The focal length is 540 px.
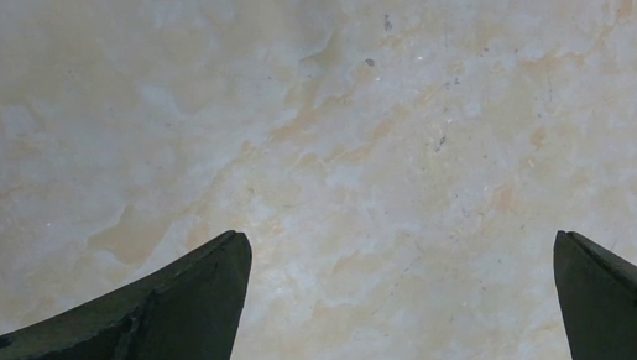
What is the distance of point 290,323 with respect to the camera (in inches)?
13.40

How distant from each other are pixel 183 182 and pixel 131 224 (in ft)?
0.117

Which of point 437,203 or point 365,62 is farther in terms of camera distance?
point 437,203

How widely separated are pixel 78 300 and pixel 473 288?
0.243 metres

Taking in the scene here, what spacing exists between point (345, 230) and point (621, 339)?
0.242m

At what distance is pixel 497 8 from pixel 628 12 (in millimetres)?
105

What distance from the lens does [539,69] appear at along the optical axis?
0.340 meters

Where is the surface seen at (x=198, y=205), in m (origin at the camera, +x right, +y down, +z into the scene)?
(-0.066, 0.015, 0.315)

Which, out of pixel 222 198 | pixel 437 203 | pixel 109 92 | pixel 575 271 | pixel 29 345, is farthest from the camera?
pixel 437 203

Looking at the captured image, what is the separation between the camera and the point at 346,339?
35.1 cm

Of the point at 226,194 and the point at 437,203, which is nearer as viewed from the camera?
the point at 226,194

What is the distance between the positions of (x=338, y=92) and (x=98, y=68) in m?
0.126

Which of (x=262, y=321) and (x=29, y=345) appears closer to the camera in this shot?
(x=29, y=345)

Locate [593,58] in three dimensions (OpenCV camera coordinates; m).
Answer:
(0.190, -0.084, 0.346)

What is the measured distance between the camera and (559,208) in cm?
36.5

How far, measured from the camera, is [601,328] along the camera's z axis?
107mm

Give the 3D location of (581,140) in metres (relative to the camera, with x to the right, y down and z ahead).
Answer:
(0.187, -0.028, 0.357)

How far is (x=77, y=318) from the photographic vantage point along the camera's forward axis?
9.5 cm

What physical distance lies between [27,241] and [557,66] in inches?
13.07

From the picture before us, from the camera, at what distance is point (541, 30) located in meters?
0.335

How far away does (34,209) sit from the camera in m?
0.299

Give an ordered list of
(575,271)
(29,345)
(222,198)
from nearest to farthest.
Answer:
(29,345) < (575,271) < (222,198)

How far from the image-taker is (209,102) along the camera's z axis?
0.305 metres
